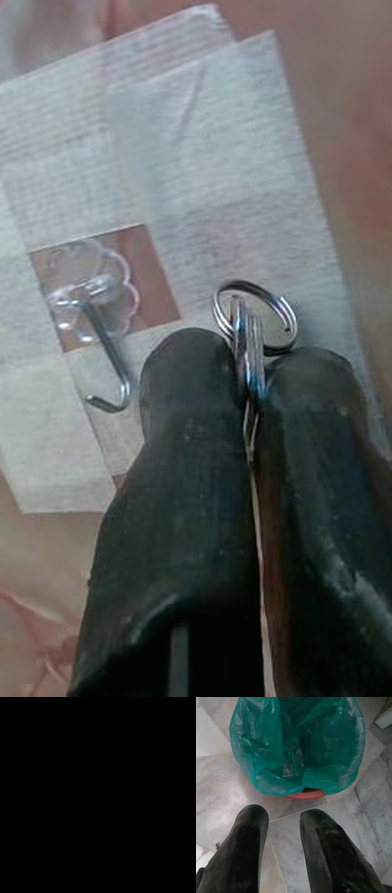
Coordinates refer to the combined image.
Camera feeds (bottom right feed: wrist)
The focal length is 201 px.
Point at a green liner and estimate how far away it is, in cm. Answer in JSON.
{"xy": [300, 737], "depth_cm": 58.5}
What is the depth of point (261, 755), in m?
0.400
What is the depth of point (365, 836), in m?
0.687
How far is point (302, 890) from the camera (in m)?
0.658
